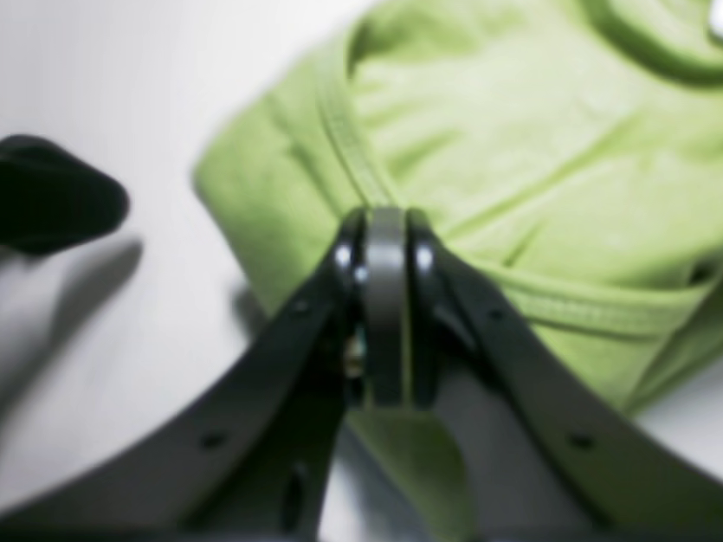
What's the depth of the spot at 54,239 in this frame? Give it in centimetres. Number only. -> 20.3
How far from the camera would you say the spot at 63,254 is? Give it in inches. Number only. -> 9.4
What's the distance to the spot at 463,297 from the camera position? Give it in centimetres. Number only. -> 8.7
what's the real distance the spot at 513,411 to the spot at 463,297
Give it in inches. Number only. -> 1.1
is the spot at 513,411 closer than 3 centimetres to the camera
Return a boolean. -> False
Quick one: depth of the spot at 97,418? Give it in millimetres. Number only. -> 204
